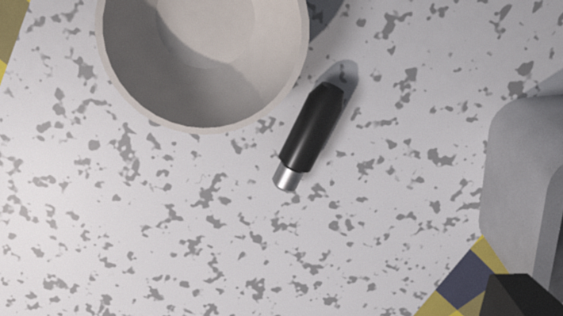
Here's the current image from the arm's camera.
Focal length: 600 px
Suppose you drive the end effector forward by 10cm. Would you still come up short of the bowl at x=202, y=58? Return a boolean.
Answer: true
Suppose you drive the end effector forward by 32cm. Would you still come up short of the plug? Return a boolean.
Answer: false
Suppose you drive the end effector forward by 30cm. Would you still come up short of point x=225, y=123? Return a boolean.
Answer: false
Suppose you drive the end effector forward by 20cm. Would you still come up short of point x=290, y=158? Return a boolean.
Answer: false
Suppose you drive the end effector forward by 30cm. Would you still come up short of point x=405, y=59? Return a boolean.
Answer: false
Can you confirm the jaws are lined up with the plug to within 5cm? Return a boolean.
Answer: false
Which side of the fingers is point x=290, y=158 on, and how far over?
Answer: right 3.5cm
